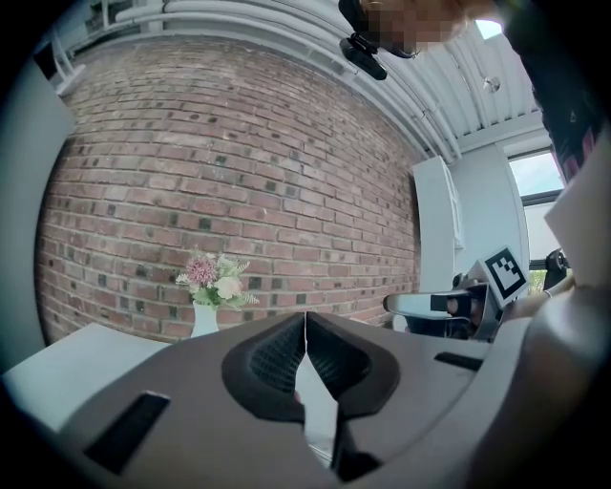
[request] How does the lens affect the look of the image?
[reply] Fisheye distortion with dark corners
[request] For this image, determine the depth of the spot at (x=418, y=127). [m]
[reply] Along the camera's viewing axis, the spot at (x=418, y=127) is 1.18 meters out.
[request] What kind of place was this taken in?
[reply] An indoor room
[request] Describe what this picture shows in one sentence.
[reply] A wide, round fisheye view looks past a dark gripper toward a brick wall, with a bunch of pink and white flowers in a white vase in front of it.
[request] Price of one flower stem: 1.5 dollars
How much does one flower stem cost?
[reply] One flower stem costs 1.5 dollars.
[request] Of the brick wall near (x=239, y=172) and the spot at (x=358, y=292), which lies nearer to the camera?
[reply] Between the brick wall near (x=239, y=172) and the spot at (x=358, y=292), the one closer to the camera is the brick wall near (x=239, y=172).
